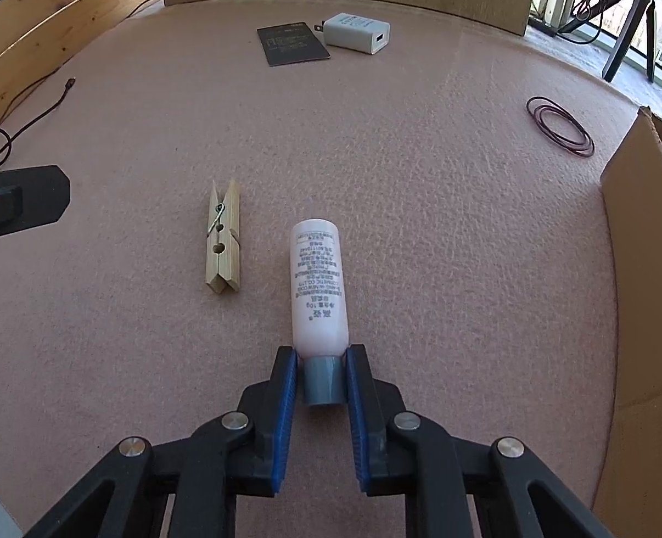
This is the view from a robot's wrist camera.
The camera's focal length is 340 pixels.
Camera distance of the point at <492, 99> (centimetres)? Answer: 20.7
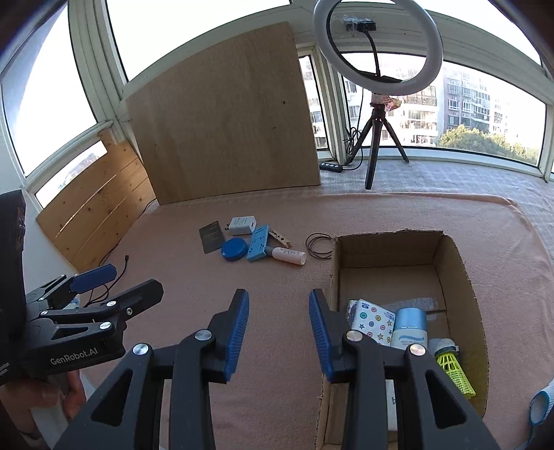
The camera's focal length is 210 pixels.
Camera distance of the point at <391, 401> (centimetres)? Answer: 13.8
